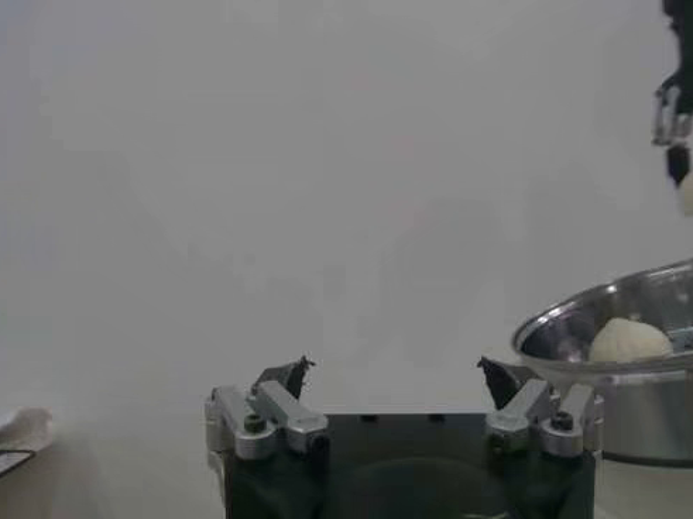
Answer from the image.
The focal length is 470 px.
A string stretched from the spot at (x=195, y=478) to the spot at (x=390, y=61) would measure 69.6 cm.
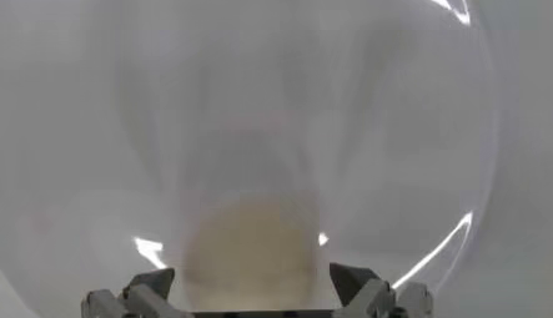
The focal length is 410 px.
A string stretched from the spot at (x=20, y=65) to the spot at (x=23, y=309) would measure 15.5 cm.
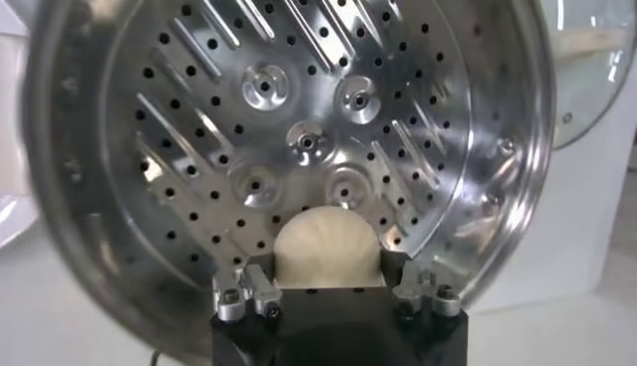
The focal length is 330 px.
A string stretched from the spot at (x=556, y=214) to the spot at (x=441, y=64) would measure 41.1 cm.
